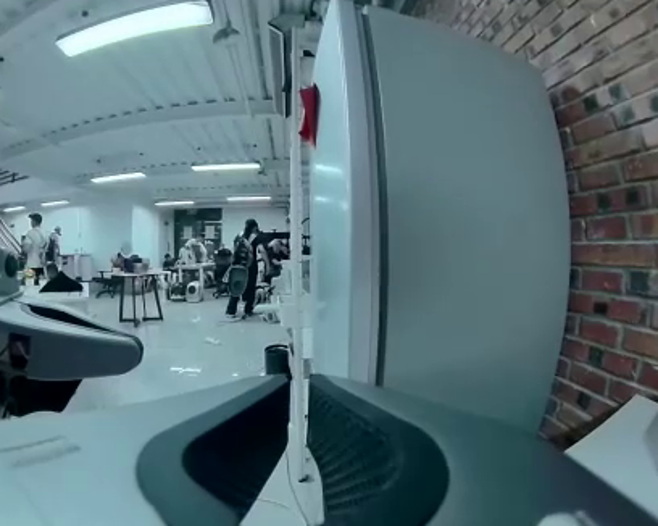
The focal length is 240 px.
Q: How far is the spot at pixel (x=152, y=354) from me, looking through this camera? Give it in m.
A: 1.928 metres
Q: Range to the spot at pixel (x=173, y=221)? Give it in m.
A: 3.290 metres
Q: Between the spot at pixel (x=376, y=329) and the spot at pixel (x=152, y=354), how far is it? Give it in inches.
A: 98.2 inches
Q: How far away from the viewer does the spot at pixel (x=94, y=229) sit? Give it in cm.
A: 296.8 centimetres
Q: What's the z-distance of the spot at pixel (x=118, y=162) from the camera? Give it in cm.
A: 297.0 centimetres
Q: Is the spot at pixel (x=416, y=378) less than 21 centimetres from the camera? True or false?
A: false
